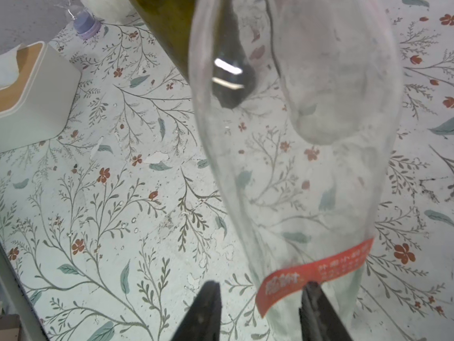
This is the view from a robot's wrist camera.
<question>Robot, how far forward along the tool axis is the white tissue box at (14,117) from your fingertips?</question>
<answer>0.259 metres</answer>
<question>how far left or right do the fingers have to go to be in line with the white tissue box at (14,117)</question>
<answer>left by 0.323 metres</answer>
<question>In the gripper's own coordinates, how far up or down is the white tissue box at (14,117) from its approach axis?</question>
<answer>down by 0.035 metres</answer>
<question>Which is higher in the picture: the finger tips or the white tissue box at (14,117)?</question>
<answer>the white tissue box at (14,117)</answer>
